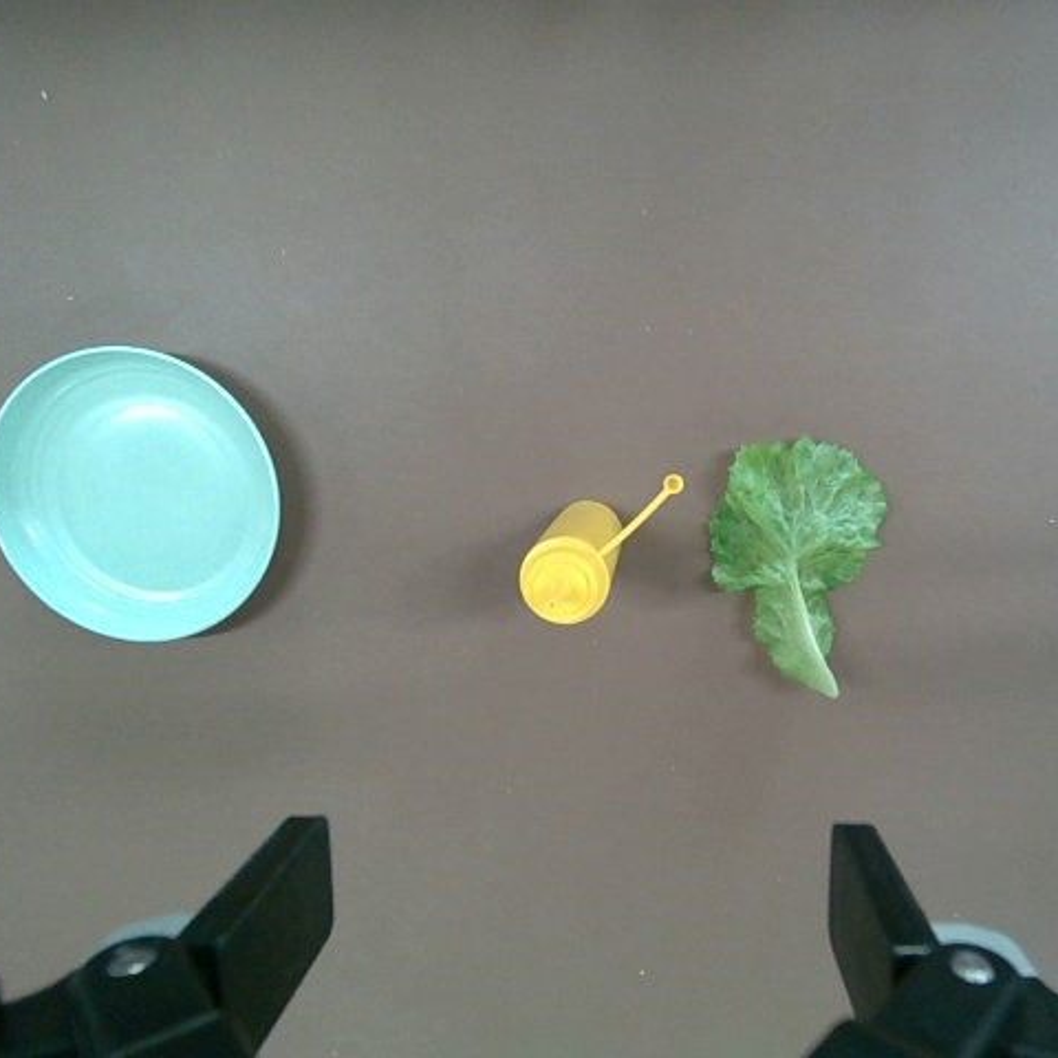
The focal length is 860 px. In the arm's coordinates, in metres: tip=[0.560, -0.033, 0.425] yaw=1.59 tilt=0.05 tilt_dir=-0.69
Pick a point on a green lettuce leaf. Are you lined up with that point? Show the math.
Green lettuce leaf: pixel (794, 532)
Where the gripper would land: (641, 526)
Error right in the image ≈ 0.101 m
Error up in the image ≈ -0.002 m
Image right, in the arm's axes = (cos(yaw), sin(yaw)) = (cos(1.59), sin(1.59)) = (-0.019, 1.000)
Image up, in the arm's axes = (-sin(yaw), cos(yaw)) = (-1.000, -0.019)
Move = error right × image right + error up × image up = 0.101 × (-0.019, 1.000) + (-0.002) × (-1.000, -0.019) = (0.000, 0.101) m
Target = tip + move = (0.560, -0.033) + (0.000, 0.101) = (0.560, 0.068) m
Distance to move = √(0.000² + 0.101²) = 0.101 m
Lined up (within 0.02 m)? 0.101 ≥ 0.02, so no
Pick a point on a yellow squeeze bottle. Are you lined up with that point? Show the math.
Yellow squeeze bottle: pixel (569, 563)
Where the gripper would land: (641, 526)
Error right in the image ≈ -0.033 m
Error up in the image ≈ 0.003 m
Image right, in the arm's axes = (cos(yaw), sin(yaw)) = (cos(1.59), sin(1.59)) = (-0.019, 1.000)
Image up, in the arm's axes = (-sin(yaw), cos(yaw)) = (-1.000, -0.019)
Move = error right × image right + error up × image up = -0.033 × (-0.019, 1.000) + 0.003 × (-1.000, -0.019) = (-0.002, -0.033) m
Target = tip + move = (0.560, -0.033) + (-0.002, -0.033) = (0.558, -0.066) m
Distance to move = √((-0.002)² + (-0.033)²) = 0.033 m
Lined up (within 0.02 m)? 0.033 ≥ 0.02, so no
